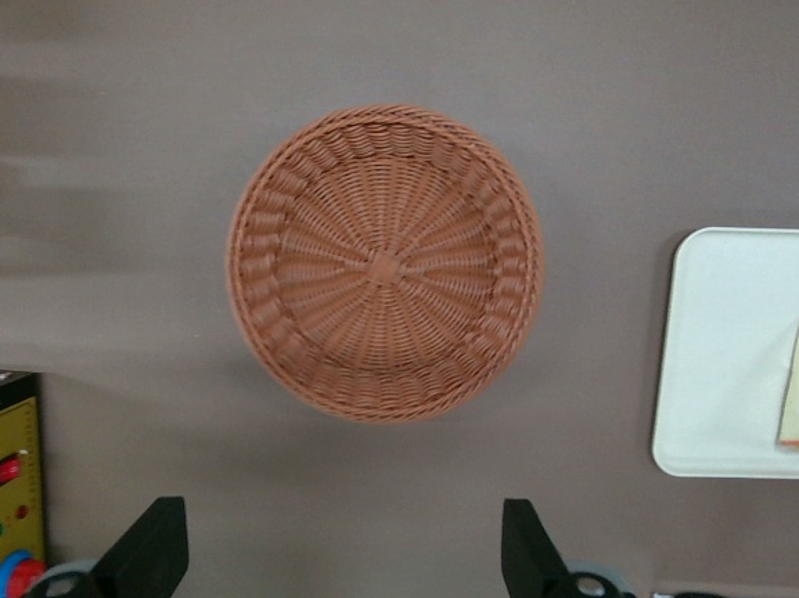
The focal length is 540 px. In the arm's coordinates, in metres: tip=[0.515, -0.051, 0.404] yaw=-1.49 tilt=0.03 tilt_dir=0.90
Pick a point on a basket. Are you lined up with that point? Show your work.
Basket: pixel (387, 262)
Going straight down, the gripper lands at: (382, 328)
Error right in the image ≈ 0.006 m
Error up in the image ≈ 0.067 m
Image right, in the arm's axes = (cos(yaw), sin(yaw)) = (cos(-1.49), sin(-1.49)) = (0.081, -0.997)
Image up, in the arm's axes = (-sin(yaw), cos(yaw)) = (0.997, 0.081)
Move = error right × image right + error up × image up = 0.006 × (0.081, -0.997) + 0.067 × (0.997, 0.081) = (0.067, -0.001) m
Goal = tip + move = (0.515, -0.051) + (0.067, -0.001) = (0.582, -0.052) m
Distance to move = √(0.067² + (-0.001)²) = 0.067 m
Lined up (within 0.02 m)? 0.067 ≥ 0.02, so no
